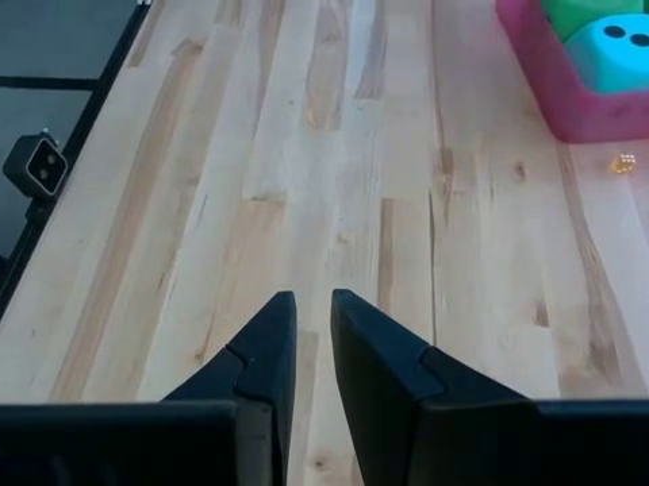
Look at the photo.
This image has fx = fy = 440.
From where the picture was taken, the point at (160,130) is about 18.2 in away.
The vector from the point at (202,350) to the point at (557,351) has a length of 10.7 in.
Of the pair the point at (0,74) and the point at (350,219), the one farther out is the point at (0,74).
